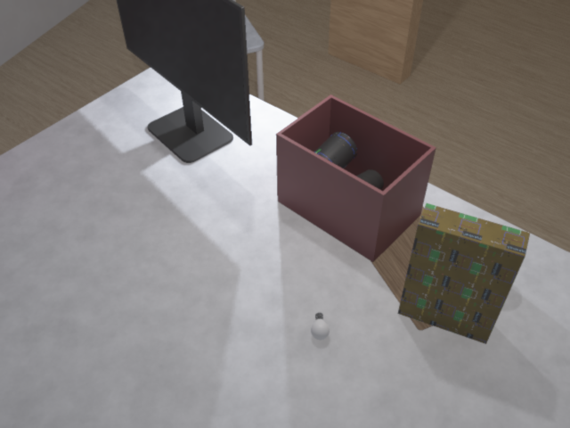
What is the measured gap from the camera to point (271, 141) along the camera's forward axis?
67.17 inches

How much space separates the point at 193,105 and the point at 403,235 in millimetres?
660

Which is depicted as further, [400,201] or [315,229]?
[315,229]

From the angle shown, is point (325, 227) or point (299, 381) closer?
point (299, 381)

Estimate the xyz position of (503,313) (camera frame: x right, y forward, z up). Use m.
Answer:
(0.472, 1.307, -0.214)

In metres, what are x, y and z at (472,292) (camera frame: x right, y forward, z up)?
(0.360, 1.161, -0.149)

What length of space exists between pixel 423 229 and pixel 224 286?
48.5 centimetres

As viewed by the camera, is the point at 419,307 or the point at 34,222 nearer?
the point at 419,307

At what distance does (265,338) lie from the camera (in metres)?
1.27

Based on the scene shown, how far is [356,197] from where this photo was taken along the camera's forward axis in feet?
4.29

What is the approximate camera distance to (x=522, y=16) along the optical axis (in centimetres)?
383.5

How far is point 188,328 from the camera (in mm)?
1286

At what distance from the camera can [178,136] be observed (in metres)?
1.71

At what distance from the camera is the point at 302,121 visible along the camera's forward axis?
1428 mm

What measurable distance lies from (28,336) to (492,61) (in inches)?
119.24

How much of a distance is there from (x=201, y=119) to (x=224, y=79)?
0.30 meters

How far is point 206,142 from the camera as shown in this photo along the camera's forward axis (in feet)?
5.54

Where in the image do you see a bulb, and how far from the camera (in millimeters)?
[320,327], 1241 millimeters
